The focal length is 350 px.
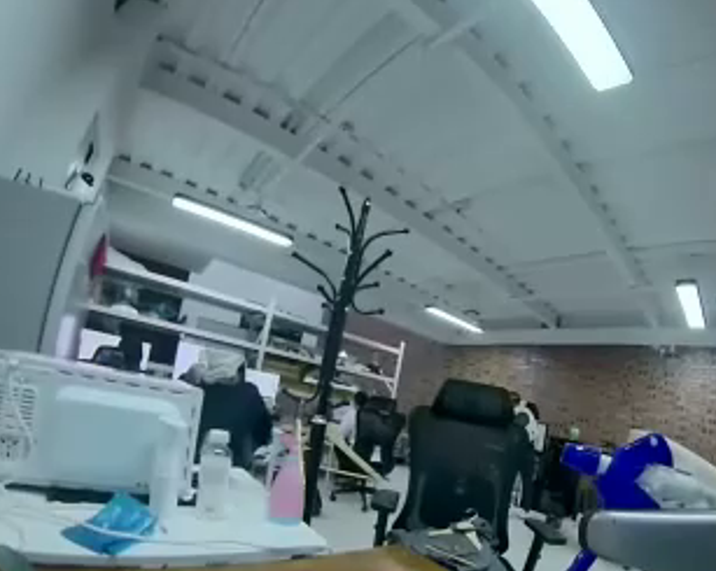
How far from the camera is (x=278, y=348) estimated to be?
347.9 centimetres

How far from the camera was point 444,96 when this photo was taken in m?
1.965

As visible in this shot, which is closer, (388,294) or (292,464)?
(292,464)

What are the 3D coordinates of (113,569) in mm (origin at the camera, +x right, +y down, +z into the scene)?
(-375, 371, 359)

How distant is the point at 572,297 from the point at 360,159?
2.707 meters

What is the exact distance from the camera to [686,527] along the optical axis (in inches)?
3.37

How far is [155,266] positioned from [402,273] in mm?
2793

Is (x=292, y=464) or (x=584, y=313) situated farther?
(x=584, y=313)

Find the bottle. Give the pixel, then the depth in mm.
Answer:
(670, 483), 116 mm

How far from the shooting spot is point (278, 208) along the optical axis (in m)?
3.558

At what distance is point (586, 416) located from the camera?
10.773 ft

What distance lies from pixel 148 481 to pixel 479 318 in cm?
426.3

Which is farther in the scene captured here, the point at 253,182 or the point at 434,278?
the point at 434,278

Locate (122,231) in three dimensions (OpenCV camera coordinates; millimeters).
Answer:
(-2209, -596, 3228)

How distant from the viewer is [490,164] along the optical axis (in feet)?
7.694

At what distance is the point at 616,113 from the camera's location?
5.253 feet

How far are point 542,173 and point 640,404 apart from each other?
2.741m

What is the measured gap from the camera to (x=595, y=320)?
368.2cm
